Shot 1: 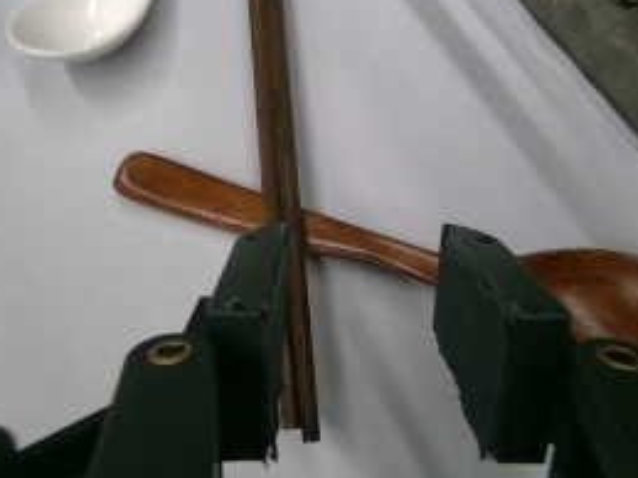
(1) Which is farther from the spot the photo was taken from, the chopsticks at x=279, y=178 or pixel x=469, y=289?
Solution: The chopsticks at x=279, y=178 is further away.
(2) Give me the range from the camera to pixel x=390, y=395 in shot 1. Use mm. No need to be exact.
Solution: 142mm, roughly.
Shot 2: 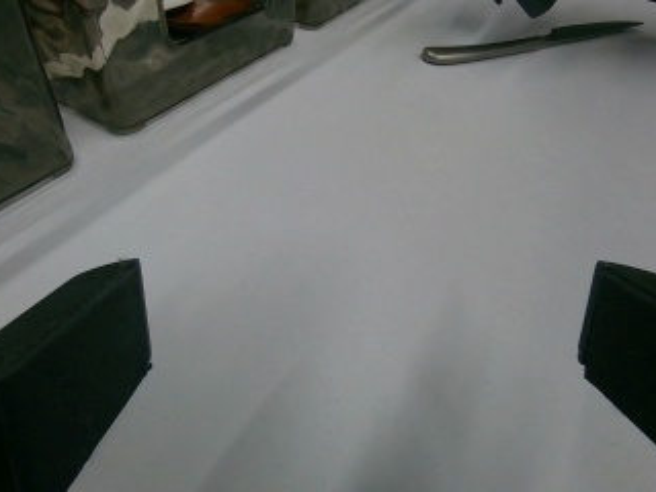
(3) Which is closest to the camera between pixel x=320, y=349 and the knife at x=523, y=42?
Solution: Pixel x=320, y=349.
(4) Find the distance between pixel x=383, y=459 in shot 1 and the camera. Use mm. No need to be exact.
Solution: Somewhere near 137mm.
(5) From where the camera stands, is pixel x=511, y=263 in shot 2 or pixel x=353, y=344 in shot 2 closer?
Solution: Looks like pixel x=353, y=344 in shot 2.
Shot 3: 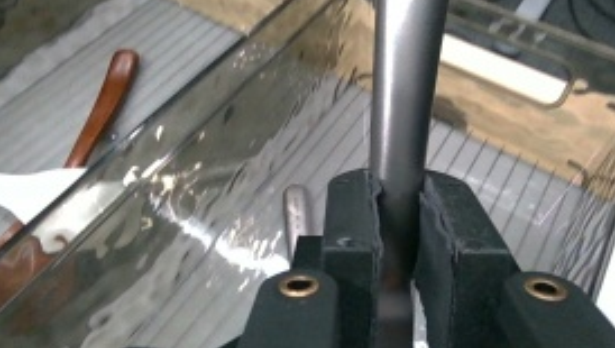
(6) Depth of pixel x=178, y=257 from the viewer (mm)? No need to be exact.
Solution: Approximately 236mm.
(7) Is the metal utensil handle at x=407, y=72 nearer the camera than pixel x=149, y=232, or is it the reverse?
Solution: Should be the metal utensil handle at x=407, y=72.
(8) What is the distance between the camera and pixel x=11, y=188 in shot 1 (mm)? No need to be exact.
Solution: Looks like 176mm.
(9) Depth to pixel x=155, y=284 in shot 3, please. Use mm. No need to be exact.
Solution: Estimated at 233mm.
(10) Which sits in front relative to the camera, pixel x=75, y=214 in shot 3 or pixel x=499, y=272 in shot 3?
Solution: That would be pixel x=499, y=272 in shot 3.
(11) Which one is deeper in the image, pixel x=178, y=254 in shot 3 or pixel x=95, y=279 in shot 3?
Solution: Farther: pixel x=178, y=254 in shot 3
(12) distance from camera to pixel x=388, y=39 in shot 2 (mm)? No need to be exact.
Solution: I'd estimate 319mm.
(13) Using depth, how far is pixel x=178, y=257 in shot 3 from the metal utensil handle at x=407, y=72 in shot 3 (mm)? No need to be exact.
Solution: Roughly 182mm.
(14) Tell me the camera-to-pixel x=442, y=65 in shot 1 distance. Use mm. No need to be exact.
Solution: Maybe 173mm.
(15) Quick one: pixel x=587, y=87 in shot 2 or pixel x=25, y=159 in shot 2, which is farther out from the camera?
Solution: Pixel x=587, y=87 in shot 2, I'd say.
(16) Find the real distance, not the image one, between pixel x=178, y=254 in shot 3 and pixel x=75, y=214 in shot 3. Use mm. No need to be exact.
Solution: Around 62mm.
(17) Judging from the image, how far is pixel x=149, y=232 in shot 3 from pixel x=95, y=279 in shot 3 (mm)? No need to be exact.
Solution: That's roughly 27mm.
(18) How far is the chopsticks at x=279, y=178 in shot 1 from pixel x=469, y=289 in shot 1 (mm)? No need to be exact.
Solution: Looks like 85mm.
